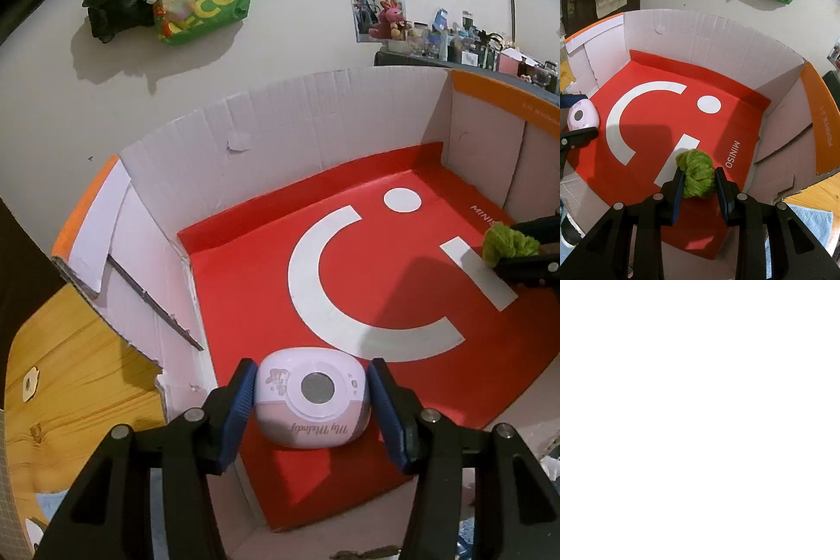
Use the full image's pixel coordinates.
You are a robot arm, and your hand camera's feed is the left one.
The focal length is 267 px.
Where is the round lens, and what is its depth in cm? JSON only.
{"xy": [311, 398], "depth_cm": 10.0}
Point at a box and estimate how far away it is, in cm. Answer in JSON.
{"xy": [355, 109], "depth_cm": 16.4}
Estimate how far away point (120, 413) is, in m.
0.14
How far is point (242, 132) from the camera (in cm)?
14.9
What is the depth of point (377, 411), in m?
0.10
